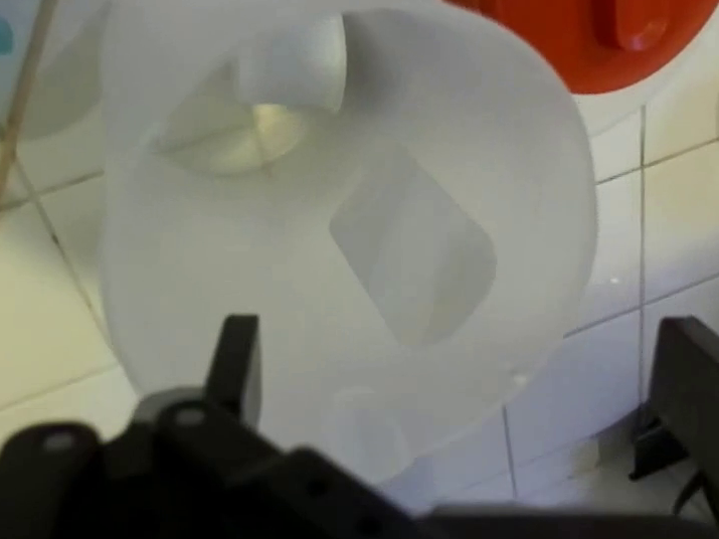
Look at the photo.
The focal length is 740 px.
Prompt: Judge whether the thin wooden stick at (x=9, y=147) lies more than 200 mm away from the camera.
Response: Yes.

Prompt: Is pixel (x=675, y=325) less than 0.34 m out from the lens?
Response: Yes.

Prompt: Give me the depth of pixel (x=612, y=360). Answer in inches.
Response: It's about 21.6 in away.

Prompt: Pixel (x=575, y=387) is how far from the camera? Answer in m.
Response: About 0.550 m.

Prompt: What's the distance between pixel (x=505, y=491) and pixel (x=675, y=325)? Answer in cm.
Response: ~46.1 cm

